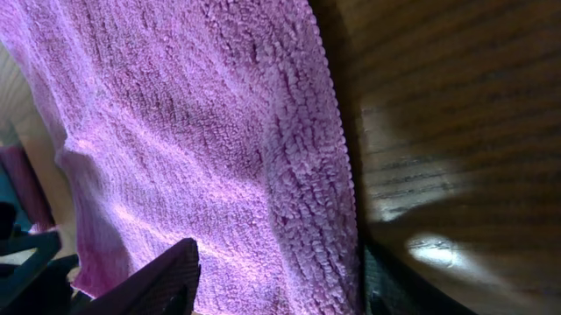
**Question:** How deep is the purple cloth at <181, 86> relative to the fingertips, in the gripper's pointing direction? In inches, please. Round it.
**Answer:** 2

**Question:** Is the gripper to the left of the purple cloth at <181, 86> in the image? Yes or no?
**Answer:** No.

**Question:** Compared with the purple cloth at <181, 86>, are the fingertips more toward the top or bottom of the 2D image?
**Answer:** Bottom.

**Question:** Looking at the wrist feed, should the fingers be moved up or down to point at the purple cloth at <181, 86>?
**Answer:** up

